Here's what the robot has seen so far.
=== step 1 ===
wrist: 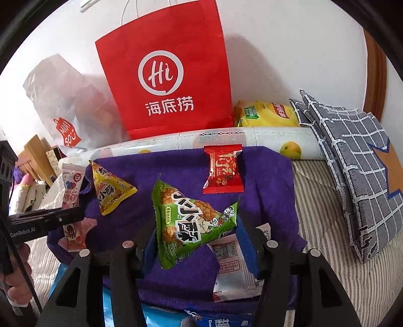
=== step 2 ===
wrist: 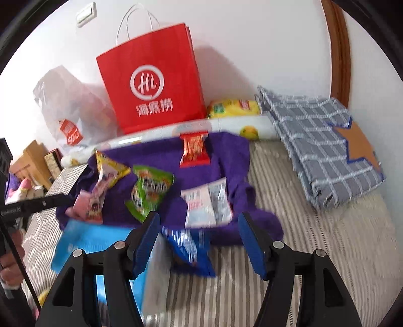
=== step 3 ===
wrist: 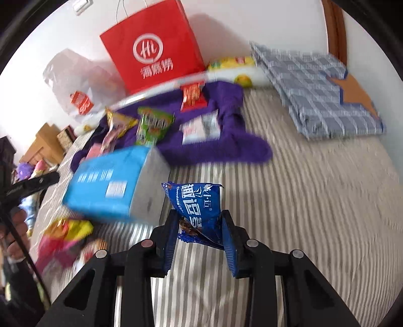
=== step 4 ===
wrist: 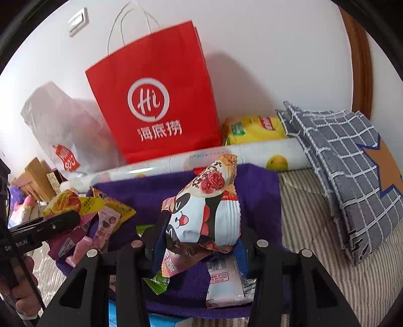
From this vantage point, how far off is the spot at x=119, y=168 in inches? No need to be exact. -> 12
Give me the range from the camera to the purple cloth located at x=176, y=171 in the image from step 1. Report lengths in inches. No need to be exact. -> 10
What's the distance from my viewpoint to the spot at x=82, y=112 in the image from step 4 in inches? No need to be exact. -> 11
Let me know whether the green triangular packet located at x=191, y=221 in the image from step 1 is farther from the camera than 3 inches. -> yes
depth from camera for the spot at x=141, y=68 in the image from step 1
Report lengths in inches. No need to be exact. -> 8
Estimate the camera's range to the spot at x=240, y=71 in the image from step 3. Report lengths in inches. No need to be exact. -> 11
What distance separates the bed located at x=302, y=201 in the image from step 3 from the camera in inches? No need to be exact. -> 6
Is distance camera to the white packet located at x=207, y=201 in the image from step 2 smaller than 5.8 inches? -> no
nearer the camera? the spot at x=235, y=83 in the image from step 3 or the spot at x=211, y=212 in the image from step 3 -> spot at x=211, y=212 in the image from step 3
